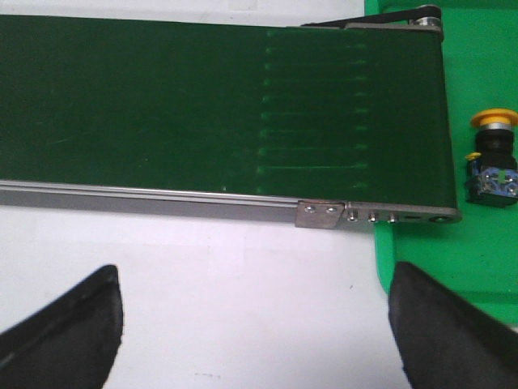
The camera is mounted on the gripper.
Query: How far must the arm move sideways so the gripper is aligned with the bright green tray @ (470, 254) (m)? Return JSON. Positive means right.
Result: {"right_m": 0.176}
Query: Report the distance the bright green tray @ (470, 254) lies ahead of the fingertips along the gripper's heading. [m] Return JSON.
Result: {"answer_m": 0.199}
